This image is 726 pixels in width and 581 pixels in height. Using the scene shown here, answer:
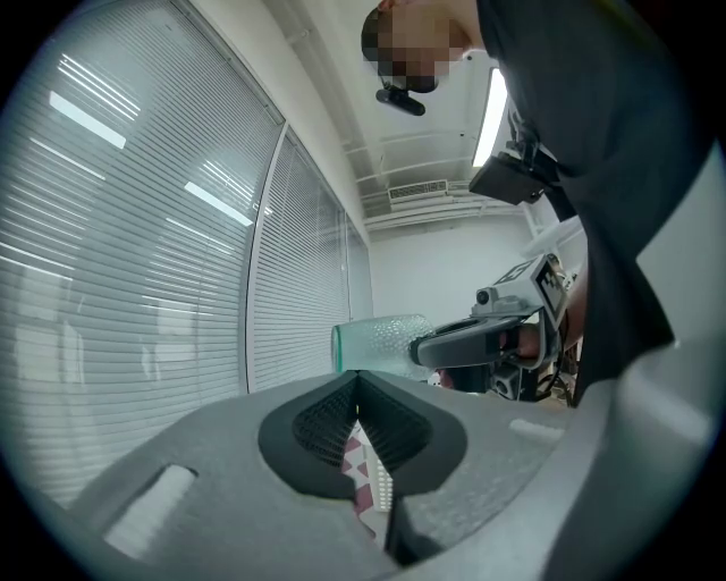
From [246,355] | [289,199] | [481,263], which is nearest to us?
[246,355]

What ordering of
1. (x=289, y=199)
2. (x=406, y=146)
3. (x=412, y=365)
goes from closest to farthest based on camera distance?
(x=412, y=365), (x=289, y=199), (x=406, y=146)

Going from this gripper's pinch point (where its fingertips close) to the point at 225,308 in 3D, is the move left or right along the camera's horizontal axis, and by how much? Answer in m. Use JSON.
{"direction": "left", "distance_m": 0.452}

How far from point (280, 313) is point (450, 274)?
2.630 metres

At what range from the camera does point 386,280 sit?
281.7cm

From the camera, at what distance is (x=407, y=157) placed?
211.3 cm

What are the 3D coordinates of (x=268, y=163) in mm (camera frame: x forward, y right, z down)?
(687, -465, -633)

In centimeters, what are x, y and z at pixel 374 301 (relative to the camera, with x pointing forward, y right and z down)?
(278.5, 23.2, 19.6)

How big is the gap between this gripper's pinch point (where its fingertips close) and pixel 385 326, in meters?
0.064

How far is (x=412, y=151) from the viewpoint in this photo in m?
2.013

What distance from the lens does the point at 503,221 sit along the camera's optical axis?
247.0cm

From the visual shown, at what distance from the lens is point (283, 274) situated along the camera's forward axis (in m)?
0.776

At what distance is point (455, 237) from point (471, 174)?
1.137 meters

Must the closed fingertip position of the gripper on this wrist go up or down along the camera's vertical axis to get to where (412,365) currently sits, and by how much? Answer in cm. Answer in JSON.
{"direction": "down", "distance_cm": 2.2}

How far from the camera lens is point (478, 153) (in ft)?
4.661

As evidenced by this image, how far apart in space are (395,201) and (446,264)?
130.5 centimetres

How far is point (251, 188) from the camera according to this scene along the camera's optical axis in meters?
0.598

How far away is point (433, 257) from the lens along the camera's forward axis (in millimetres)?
2708

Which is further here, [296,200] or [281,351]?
[296,200]

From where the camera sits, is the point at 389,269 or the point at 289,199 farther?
the point at 389,269

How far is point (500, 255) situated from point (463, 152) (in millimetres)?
1761

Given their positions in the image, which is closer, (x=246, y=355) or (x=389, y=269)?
(x=246, y=355)

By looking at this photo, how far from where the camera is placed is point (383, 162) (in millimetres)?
2230

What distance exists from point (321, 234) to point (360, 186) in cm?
197.0

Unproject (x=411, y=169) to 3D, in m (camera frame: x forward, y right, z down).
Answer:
(2.329, 0.798, -1.898)

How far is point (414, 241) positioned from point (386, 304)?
1.218 m

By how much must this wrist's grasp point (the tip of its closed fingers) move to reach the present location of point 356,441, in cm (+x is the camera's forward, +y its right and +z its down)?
(36.8, -2.2, 47.8)
